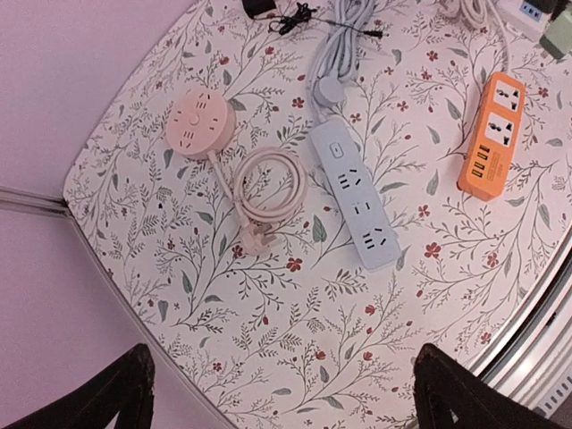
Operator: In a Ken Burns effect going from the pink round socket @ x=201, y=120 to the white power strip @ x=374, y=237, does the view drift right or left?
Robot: Right.
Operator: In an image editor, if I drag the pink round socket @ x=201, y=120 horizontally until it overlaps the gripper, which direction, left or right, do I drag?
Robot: Right.
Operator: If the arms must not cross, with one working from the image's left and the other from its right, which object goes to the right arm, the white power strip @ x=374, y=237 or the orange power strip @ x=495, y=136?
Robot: The orange power strip.
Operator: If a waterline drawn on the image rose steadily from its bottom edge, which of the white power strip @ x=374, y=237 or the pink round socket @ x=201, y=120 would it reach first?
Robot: The white power strip.
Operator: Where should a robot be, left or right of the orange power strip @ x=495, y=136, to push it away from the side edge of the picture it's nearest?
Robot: Right.
